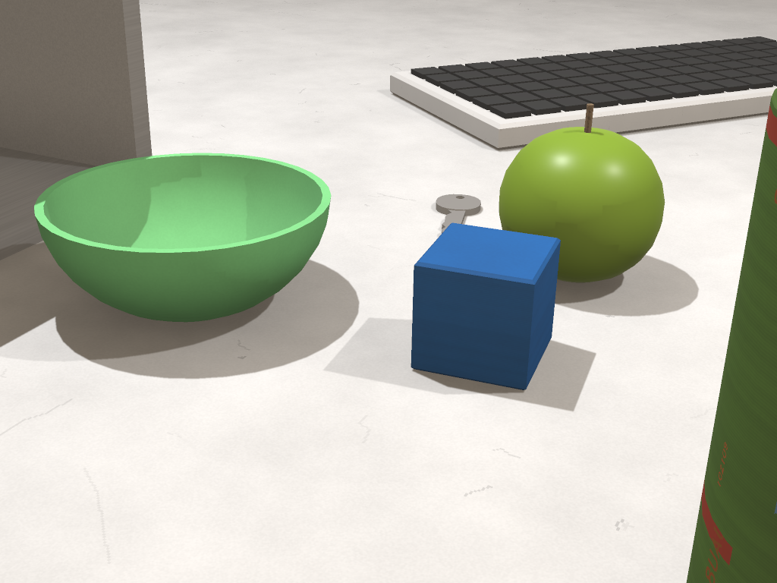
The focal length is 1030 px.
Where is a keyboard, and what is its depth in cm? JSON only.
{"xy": [600, 79], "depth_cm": 61.9}
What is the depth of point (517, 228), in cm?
37.2
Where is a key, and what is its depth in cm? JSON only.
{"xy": [457, 208], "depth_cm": 45.1}
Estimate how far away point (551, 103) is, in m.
0.562
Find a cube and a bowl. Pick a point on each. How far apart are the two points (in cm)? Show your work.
Cube: at (484, 304), depth ~ 30.8 cm
Bowl: at (184, 219), depth ~ 40.2 cm
Difference across the image ~ 11.3 cm
Depth difference = 40.2 - 30.8 = 9.4 cm
Distance = sqrt(difference across the image**2 + depth difference**2) = sqrt(11.3**2 + 9.4**2) = 14.7 cm
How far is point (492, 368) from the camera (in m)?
0.316
